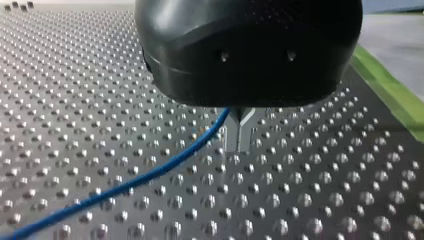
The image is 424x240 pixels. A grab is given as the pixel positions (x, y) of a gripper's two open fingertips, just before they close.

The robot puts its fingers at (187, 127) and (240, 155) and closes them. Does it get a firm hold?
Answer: Yes

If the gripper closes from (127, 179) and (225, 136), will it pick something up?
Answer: Yes

